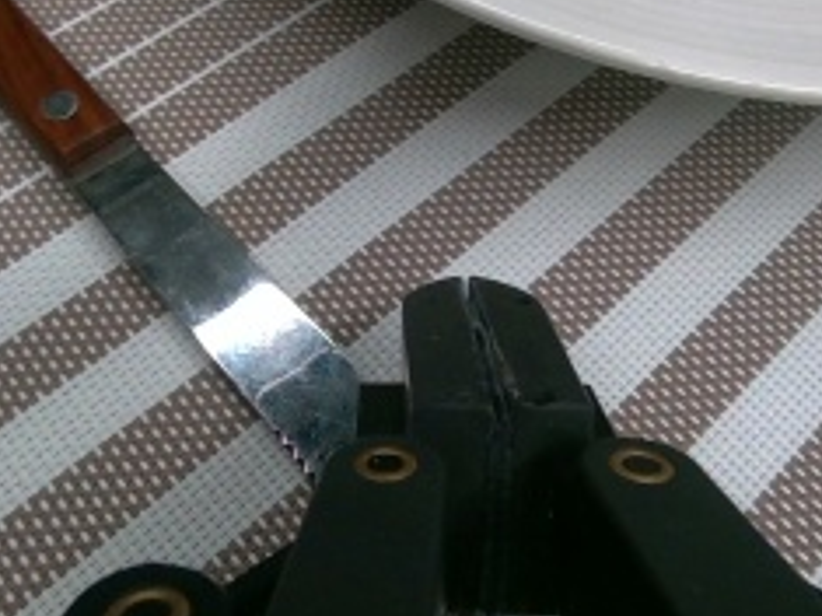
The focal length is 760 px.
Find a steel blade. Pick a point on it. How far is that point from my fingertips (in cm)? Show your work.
Where the fingertips would meet: at (463, 344), depth ≈ 11.4 cm
Steel blade: at (218, 285), depth ≈ 11.7 cm
Ahead = object depth - fingertip depth = 11.7 - 11.4 = 0.3 cm
Right of the fingertips ≈ -3.7 cm
Down from the fingertips ≈ -0.9 cm
Total distance = √(ahead² + right² + down²) = √(0.3² + (-3.7)² + (-0.9)²) = 3.8 cm
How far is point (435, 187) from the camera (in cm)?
12.9
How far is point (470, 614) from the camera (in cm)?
8.4
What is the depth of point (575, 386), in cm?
7.8
